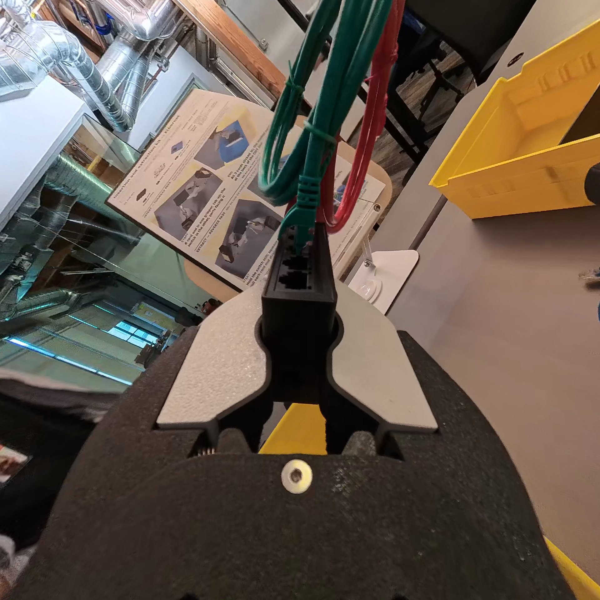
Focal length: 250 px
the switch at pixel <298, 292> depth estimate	0.08 m
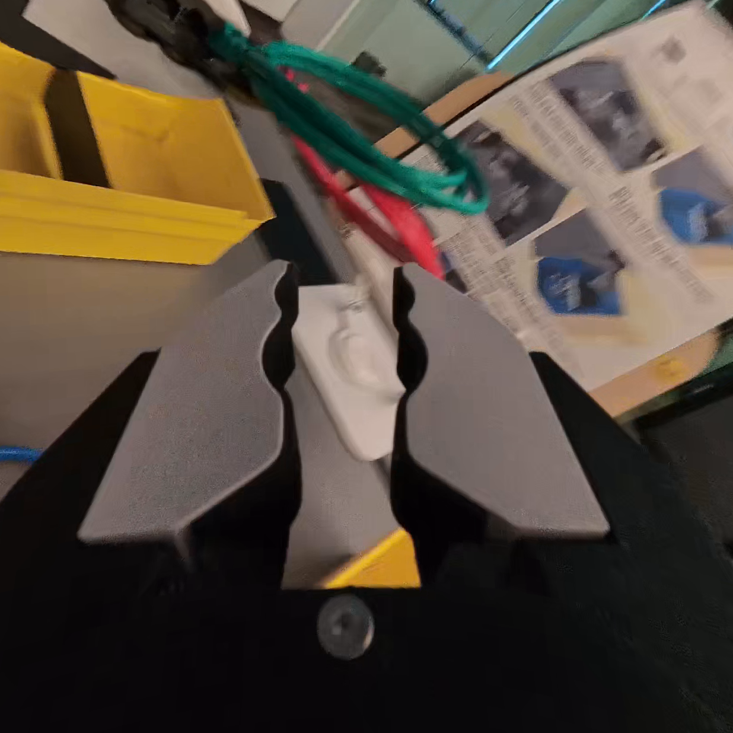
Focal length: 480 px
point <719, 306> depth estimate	0.40 m
